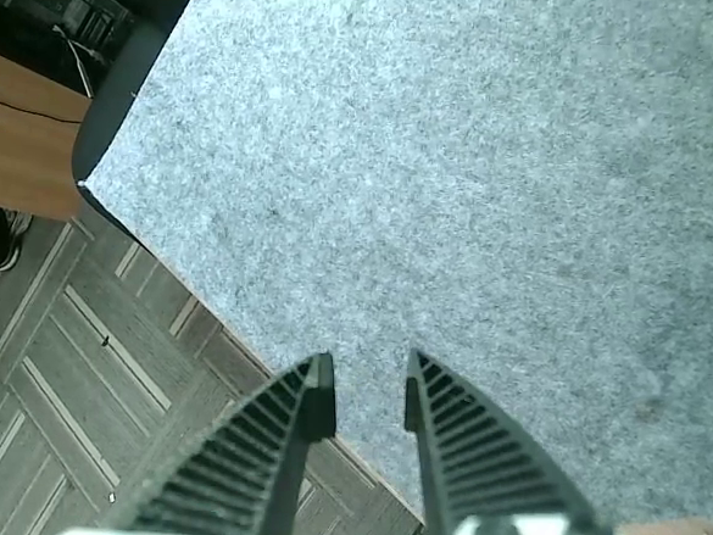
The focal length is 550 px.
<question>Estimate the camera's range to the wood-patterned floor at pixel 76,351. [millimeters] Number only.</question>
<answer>1378</answer>
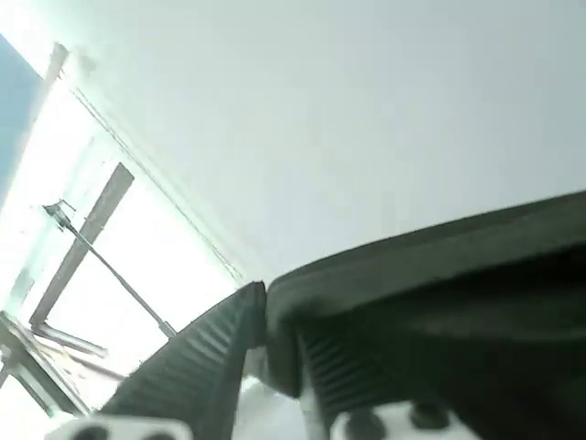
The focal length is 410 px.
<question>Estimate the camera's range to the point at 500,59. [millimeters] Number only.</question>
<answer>401</answer>
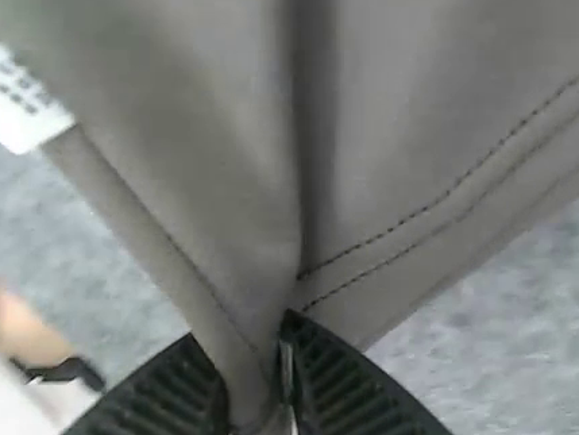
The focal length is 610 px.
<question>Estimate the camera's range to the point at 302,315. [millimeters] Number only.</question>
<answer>141</answer>
